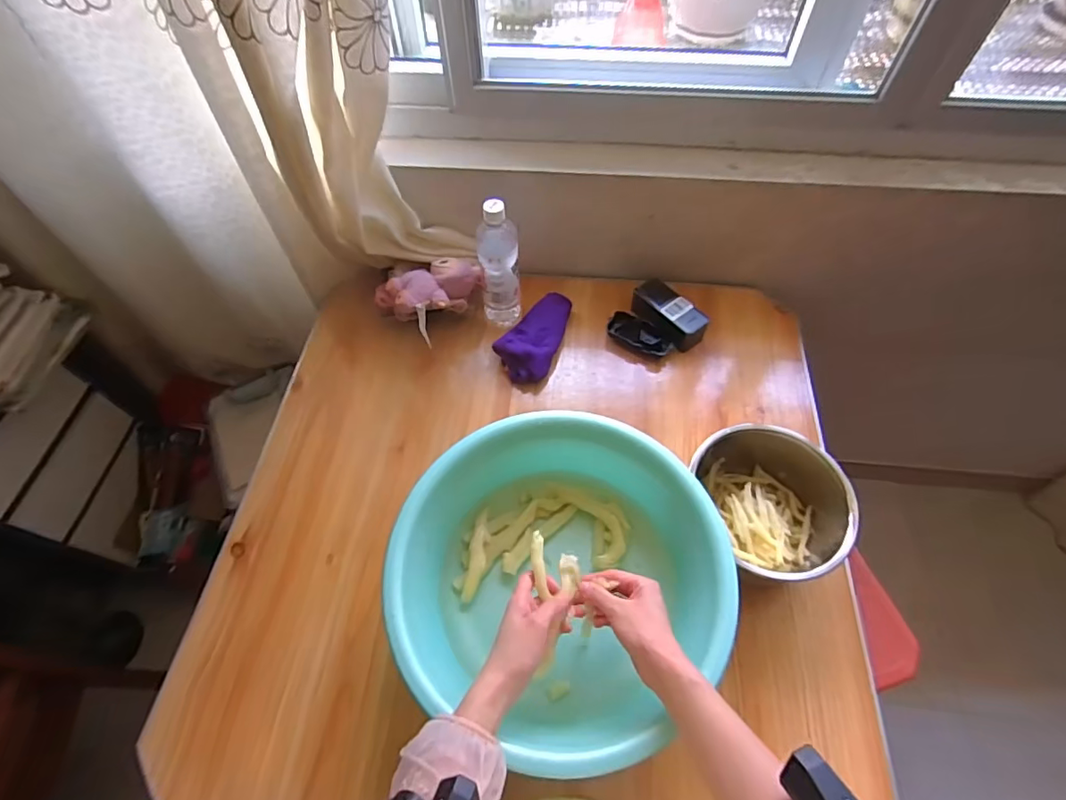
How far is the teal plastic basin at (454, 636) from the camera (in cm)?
61.4
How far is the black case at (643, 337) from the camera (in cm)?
86.6
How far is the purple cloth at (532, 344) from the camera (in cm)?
85.7
